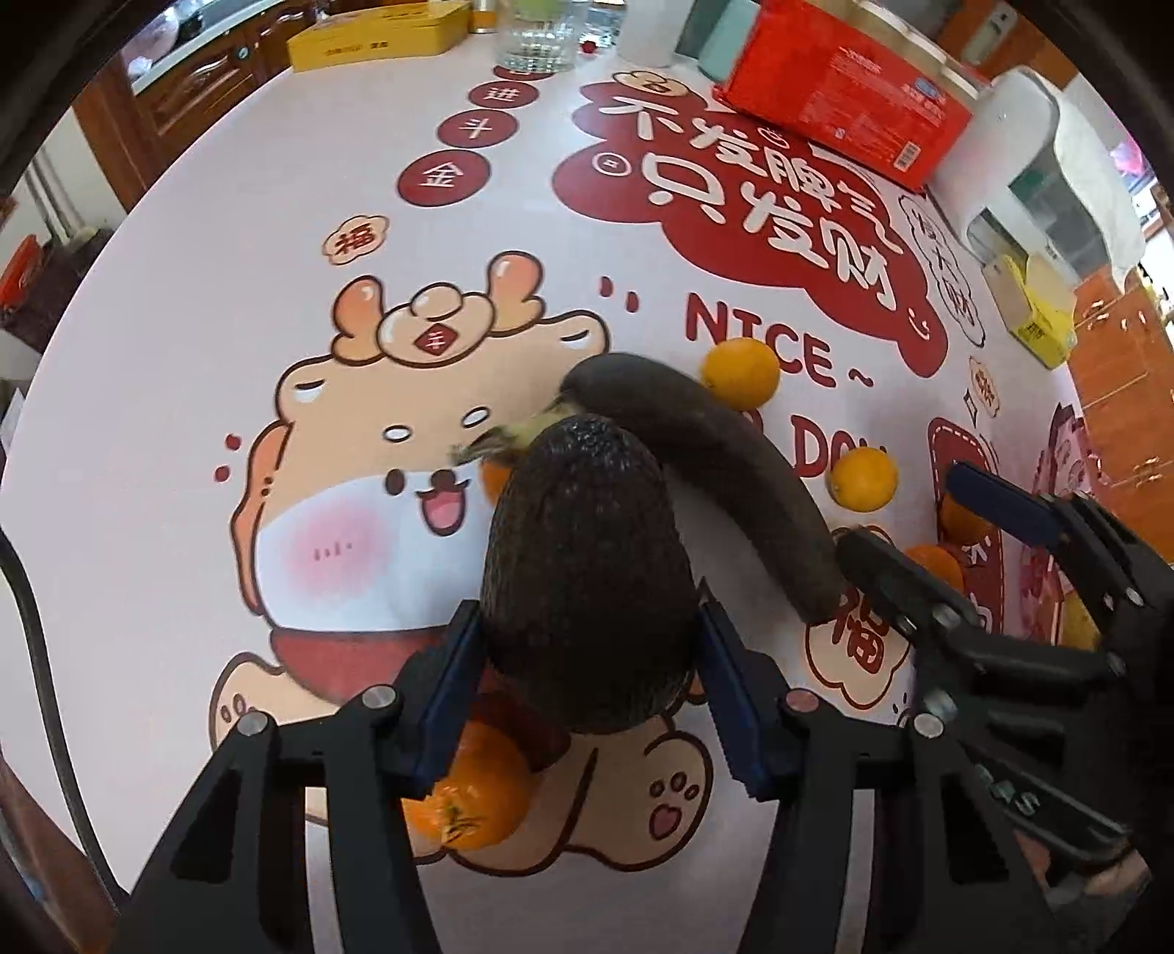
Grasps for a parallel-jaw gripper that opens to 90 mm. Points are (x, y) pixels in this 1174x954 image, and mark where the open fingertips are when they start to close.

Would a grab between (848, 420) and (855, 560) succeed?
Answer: Yes

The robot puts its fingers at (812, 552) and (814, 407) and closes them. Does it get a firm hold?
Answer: No

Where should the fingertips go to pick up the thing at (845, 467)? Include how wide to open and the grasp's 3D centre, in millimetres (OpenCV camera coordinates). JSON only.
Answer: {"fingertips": [[832, 435], [869, 536]], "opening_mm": 52, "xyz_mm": [129, -6, 189]}

